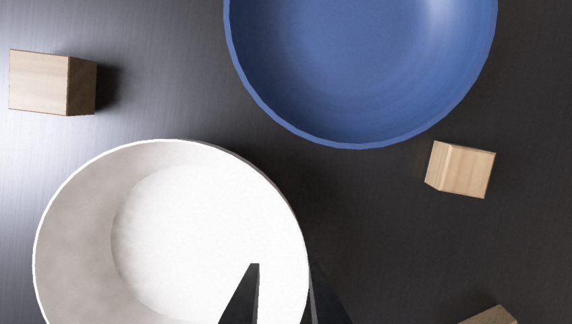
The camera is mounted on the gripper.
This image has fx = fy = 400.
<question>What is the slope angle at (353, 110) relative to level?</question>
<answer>Approximately 36 deg</answer>
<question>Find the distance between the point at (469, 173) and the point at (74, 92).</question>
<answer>Approximately 22.0 centimetres</answer>
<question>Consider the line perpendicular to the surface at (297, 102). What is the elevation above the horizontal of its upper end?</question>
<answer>Approximately 46 deg</answer>
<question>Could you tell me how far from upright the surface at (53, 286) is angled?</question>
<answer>Approximately 7 deg</answer>
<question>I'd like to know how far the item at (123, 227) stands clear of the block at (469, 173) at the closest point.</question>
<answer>Approximately 8.1 centimetres</answer>
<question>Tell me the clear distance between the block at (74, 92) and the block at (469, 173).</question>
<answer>Approximately 20.6 centimetres</answer>
